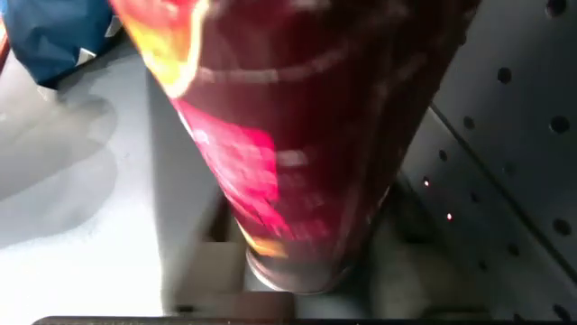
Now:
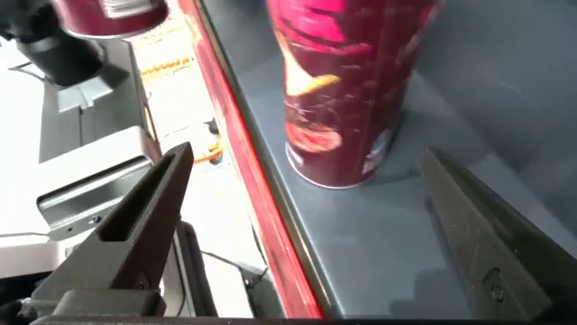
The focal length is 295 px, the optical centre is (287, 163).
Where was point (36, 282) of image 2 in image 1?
out of view
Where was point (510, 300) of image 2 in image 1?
on the gripper
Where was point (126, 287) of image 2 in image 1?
on the gripper
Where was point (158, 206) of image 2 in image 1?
on the gripper
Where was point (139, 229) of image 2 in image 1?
on the gripper
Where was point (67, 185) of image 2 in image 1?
out of view
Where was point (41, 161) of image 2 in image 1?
out of view
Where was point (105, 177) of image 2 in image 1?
out of view
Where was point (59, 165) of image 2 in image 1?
out of view
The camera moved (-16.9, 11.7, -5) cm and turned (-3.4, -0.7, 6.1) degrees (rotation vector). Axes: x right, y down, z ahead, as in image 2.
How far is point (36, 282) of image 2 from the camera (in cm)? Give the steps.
Same point in image 1: out of view, so can't triangulate
Depth by eye ≈ 29.9 cm
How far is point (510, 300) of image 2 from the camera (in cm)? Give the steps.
Same point in image 1: it moves with the camera, so can't triangulate
Depth by eye ≈ 7.2 cm
